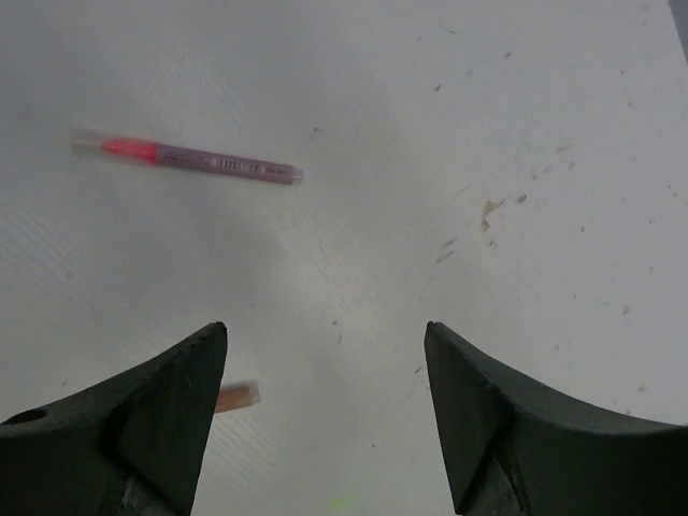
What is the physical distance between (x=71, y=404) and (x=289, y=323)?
190 mm

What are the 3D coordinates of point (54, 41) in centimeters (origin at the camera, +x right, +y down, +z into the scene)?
(-14.7, -10.9, 20.5)

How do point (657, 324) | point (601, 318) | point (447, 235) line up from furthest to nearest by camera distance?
point (657, 324) → point (601, 318) → point (447, 235)

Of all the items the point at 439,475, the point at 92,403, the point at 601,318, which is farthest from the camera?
the point at 601,318

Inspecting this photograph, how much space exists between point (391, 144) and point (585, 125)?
0.170 metres

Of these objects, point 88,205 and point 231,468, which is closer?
point 88,205

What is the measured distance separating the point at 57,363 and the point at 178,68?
174mm

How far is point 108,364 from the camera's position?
236 mm

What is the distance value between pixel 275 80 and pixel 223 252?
0.346 ft

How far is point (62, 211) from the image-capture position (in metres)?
0.217

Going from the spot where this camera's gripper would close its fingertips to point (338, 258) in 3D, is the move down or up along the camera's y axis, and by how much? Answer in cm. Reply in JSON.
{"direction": "up", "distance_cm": 2.6}

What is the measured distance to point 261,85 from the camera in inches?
9.51

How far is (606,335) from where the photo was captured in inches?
14.64

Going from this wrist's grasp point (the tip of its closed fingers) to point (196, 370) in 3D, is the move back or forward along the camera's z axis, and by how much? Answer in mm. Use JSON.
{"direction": "back", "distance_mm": 31}

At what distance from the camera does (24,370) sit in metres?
0.222

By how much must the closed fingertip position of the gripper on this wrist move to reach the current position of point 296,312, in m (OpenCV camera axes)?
(-0.027, 0.008, 0.121)

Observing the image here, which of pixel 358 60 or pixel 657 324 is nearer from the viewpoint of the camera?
pixel 358 60

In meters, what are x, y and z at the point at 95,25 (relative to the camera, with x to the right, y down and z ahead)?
(-0.129, -0.120, 0.209)

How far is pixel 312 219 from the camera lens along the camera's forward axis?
0.264 meters

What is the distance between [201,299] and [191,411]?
14.3 centimetres

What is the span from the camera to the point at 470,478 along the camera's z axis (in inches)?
3.89

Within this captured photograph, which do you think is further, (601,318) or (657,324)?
(657,324)

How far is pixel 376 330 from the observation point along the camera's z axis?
0.957ft

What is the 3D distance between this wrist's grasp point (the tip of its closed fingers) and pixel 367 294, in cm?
13.8

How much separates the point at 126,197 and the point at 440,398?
0.639 feet

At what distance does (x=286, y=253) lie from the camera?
0.262 m

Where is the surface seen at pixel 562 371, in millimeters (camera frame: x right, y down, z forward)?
(183, 95, 360)
